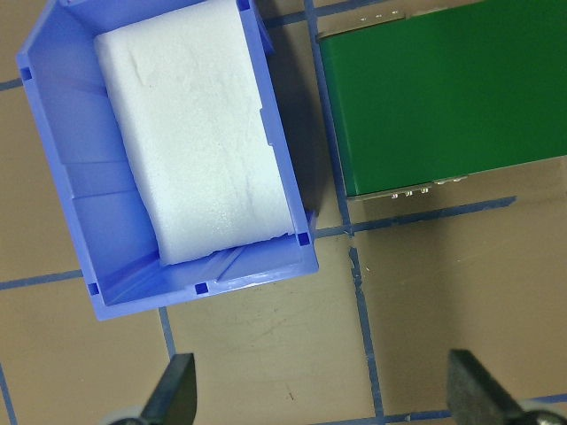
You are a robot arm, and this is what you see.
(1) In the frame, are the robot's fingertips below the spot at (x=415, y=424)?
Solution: no
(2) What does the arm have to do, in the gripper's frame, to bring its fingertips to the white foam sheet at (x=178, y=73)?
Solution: left: 127 mm, up: 174 mm and forward: 291 mm
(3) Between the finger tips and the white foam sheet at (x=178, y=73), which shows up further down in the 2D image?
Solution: the finger tips
